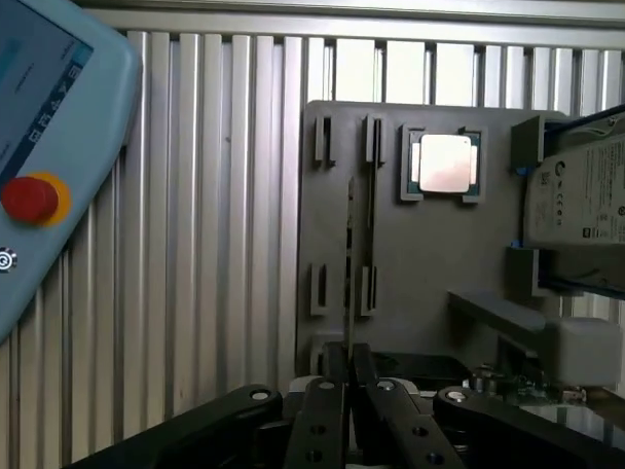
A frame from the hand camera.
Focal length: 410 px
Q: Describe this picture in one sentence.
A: A black gripper holds a thin strip over a grey fixture with computer parts, on a ribbed metal surface beside a control pendant.
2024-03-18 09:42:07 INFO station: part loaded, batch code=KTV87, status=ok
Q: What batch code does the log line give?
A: KTV87
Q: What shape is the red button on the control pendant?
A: Round
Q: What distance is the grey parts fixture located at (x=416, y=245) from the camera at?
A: 31.2 centimeters
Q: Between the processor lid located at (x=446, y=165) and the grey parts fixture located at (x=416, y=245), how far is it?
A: 6.4 centimeters
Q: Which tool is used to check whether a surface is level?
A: A spirit level
